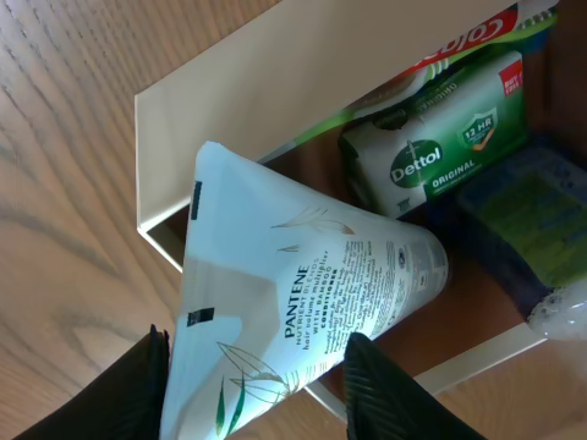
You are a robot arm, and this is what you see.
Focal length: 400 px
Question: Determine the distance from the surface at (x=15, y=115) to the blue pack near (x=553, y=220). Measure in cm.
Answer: Somewhere around 25.2 cm.

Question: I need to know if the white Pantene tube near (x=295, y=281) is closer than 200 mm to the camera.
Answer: yes

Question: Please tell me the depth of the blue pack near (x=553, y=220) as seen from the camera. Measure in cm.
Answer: The camera is 20.5 cm from the blue pack near (x=553, y=220).

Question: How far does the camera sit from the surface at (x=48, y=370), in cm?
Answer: The surface at (x=48, y=370) sits about 25.3 cm away.

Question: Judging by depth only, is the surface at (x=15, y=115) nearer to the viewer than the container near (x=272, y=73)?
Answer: no

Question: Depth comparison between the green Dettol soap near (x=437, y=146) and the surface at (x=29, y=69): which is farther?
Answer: I'd go with the green Dettol soap near (x=437, y=146).

